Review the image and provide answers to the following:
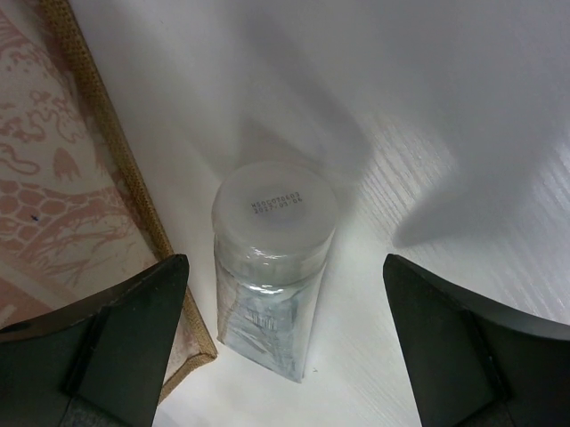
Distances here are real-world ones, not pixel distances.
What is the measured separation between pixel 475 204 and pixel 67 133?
0.565 ft

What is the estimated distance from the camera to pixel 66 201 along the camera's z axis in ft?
0.486

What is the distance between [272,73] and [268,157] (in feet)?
0.122

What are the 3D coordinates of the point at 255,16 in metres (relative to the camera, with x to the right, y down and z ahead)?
(-0.012, -0.071, 0.122)

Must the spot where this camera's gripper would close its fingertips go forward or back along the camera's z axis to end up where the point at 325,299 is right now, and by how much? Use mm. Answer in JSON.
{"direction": "forward", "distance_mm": 51}

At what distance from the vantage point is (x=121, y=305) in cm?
9.3

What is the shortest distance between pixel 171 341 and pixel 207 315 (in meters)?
0.156

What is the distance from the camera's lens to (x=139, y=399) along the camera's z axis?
0.103 meters

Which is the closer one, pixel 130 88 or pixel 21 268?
pixel 21 268

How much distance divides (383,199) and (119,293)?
102 millimetres

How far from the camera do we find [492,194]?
0.402 ft

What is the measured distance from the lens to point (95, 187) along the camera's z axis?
161 millimetres

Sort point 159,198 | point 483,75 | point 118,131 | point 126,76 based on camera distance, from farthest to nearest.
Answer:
point 159,198, point 118,131, point 126,76, point 483,75

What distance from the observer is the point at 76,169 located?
154 mm

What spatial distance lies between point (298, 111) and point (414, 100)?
44 mm

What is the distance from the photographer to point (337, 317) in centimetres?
20.6

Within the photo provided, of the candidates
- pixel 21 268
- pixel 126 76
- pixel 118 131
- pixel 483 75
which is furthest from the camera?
pixel 118 131

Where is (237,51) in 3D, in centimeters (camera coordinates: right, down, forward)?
(-2.0, -6.4, 13.3)

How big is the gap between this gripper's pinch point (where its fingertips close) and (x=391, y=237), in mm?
48

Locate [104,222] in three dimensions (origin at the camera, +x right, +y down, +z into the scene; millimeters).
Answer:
(-86, 3, 161)

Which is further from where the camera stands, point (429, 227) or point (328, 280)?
point (328, 280)

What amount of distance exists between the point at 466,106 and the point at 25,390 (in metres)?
0.131

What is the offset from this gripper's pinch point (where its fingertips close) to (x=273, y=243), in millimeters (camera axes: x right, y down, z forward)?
(-3, -10, -29)

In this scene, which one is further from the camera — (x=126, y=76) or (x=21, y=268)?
(x=126, y=76)

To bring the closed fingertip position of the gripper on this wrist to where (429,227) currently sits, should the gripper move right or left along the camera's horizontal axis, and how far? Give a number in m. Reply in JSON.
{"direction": "right", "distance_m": 0.059}

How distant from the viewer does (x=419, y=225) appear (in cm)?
14.3

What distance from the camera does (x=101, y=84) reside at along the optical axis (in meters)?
0.175
